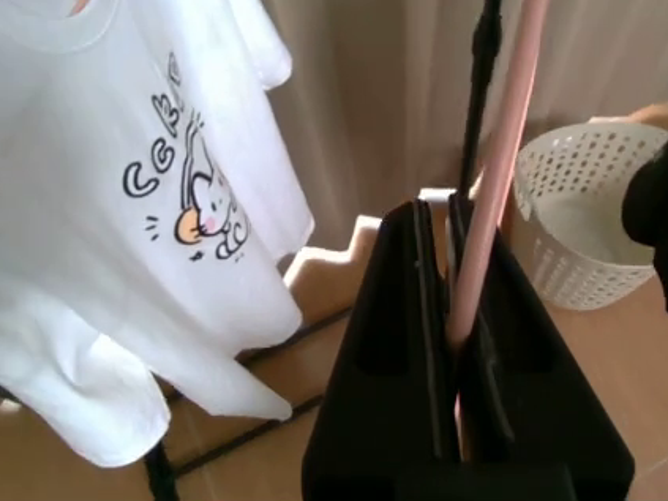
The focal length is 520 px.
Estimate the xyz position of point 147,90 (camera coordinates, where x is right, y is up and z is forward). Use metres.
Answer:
(-0.156, 0.136, 0.456)

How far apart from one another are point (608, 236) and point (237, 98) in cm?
104.8

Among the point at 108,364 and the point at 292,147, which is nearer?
the point at 108,364

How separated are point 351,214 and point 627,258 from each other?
0.699m

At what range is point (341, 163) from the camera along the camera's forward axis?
1.097m

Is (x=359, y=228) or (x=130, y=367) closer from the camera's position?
(x=130, y=367)

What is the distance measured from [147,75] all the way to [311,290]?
0.935 m

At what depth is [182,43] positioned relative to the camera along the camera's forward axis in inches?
21.40

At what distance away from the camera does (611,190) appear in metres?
1.249

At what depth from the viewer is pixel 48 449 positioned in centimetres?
126.4

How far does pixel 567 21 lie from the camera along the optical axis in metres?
0.982

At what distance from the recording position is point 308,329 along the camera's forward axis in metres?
1.287

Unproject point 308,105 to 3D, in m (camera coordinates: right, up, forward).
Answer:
(-0.039, 0.241, 0.861)

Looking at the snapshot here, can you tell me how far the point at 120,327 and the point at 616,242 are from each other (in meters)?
1.224

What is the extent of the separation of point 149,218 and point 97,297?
14.0cm

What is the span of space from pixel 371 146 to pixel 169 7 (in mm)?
648

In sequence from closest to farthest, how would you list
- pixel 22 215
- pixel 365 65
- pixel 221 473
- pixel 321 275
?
pixel 22 215, pixel 365 65, pixel 221 473, pixel 321 275

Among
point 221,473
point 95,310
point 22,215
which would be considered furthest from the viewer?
point 221,473

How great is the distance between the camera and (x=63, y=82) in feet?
1.218

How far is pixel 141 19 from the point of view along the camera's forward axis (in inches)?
17.93

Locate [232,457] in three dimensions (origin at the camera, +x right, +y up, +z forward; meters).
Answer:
(-0.218, -0.457, 1.184)

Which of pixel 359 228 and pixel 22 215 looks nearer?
pixel 22 215

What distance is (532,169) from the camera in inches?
46.52
